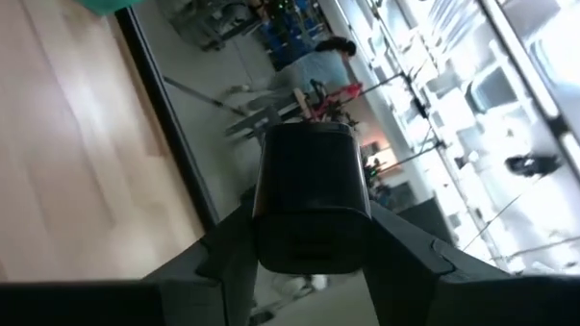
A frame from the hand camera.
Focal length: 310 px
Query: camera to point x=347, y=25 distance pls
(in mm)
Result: approx. 4497 mm
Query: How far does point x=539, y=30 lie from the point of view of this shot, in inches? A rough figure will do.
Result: approx. 97 in
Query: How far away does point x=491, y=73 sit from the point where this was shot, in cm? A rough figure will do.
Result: approx. 310 cm
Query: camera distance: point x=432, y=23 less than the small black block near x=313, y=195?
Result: no
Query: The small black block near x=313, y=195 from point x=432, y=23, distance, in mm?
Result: approx. 4495 mm
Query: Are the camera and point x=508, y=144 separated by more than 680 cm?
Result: no
